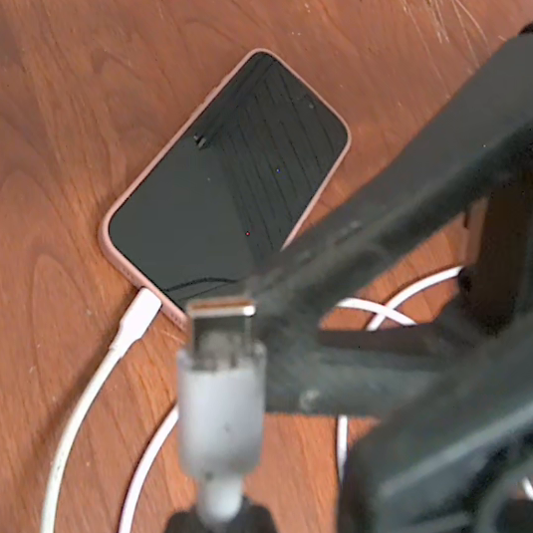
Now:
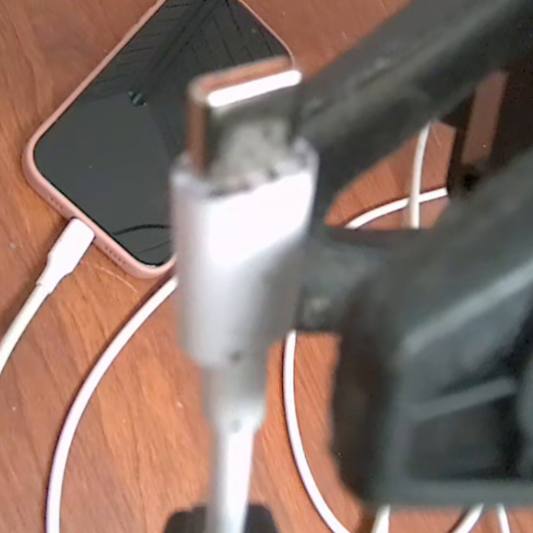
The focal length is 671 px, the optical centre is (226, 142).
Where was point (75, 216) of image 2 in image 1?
[144, 285]
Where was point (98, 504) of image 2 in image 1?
out of view
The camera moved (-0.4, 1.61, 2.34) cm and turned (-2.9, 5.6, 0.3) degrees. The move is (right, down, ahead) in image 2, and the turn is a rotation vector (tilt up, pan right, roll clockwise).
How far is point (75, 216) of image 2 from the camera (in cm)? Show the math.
In image 1: (144, 285)
Lens distortion: small, but non-square pixels can throw off triangulation
Depth ≈ 26.3 cm
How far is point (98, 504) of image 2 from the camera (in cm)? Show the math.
In image 1: out of view, so can't triangulate
Depth ≈ 23.2 cm
